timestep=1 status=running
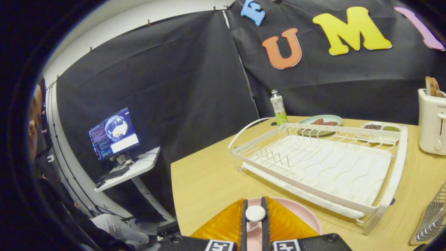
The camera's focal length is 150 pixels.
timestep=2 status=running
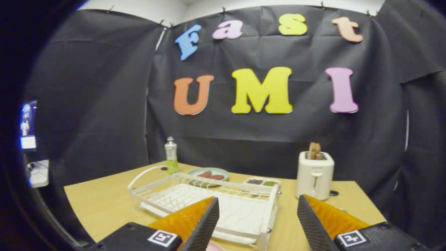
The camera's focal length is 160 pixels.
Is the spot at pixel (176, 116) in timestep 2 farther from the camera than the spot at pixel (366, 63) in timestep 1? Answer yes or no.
yes
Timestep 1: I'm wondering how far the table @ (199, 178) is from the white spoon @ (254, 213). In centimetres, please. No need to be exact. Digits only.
39
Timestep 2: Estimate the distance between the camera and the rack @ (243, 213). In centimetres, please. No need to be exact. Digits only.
39
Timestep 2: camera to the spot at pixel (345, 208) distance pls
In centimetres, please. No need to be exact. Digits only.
33
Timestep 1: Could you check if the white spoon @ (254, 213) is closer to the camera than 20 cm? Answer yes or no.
yes
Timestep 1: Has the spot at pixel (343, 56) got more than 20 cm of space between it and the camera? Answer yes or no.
yes
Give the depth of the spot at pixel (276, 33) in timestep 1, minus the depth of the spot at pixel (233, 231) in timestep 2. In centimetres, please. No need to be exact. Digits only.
53
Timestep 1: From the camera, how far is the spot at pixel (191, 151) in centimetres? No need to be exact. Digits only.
117
